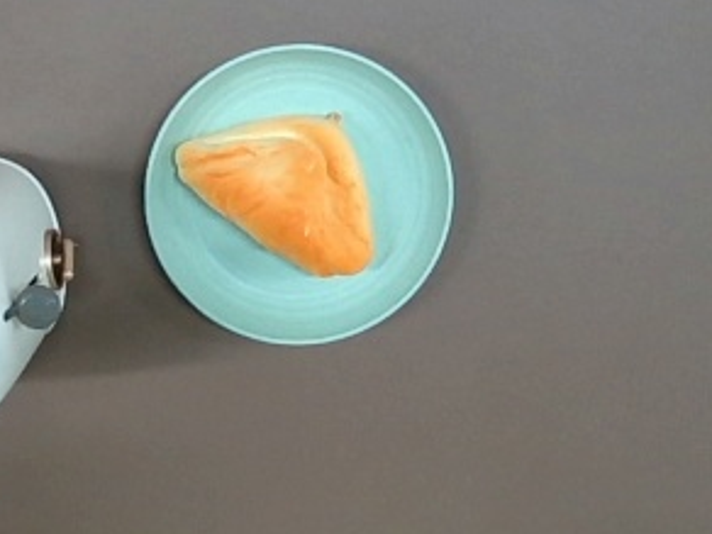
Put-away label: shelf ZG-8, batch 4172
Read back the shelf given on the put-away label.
The shelf given is ZG-8.
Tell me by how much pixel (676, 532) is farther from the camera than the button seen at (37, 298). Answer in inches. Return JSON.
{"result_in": 9.6}
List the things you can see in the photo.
Bread, plate, part of a white device
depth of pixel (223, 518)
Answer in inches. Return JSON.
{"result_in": 27.3}
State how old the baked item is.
Can't tell from the photo
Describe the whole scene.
A golden-brown, roughly triangular piece of bread or pastry rests on a round turquoise plate. The plate is on a plain grey-brown surface. At the left edge, part of a white object with a copper-coloured piece and a grey piece is visible.
